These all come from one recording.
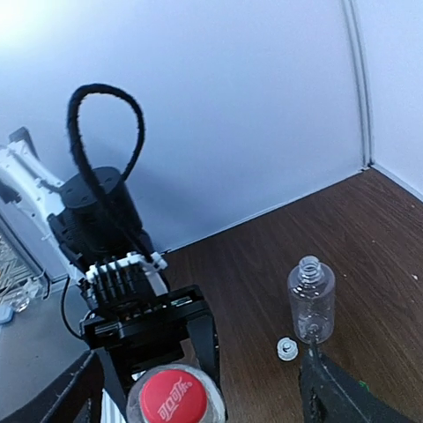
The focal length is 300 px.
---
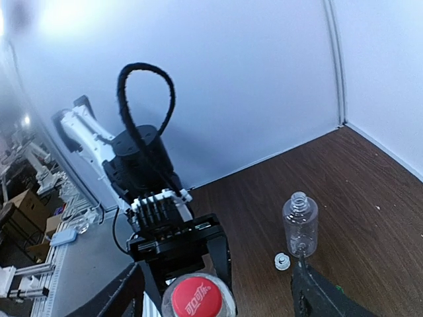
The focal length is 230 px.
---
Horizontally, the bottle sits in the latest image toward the right.
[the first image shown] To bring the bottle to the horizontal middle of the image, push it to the left.
